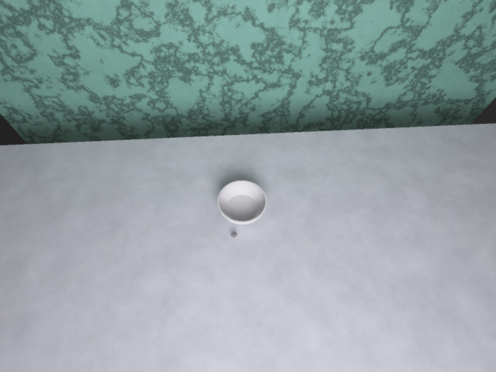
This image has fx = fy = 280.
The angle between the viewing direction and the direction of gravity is 34°.
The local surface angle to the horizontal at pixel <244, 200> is 0°.
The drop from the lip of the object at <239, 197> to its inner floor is 3 cm.
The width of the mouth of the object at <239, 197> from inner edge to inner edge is 10 cm.
